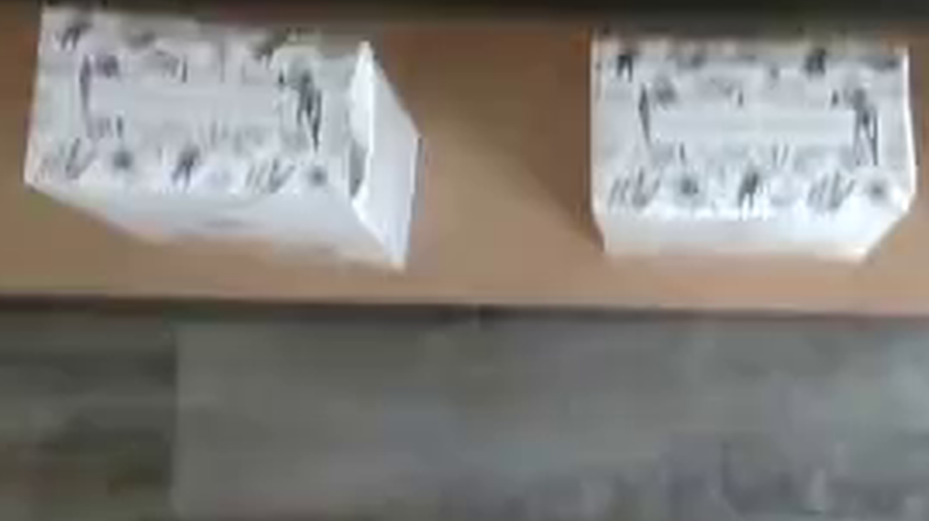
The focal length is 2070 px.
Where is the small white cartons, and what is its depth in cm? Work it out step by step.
Position in the image: (751, 150)
Edge pixels: (590, 145), (915, 151)
Size in the image = √((915 - 590)² + (151 - 145)²) = 325 px
True size ≈ 12.4 cm
Depth = focal length · true size / size in the image = 2070 · 12.4 / 325 = 79.0 cm
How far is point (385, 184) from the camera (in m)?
0.866
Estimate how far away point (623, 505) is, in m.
1.015
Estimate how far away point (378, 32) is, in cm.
98.1
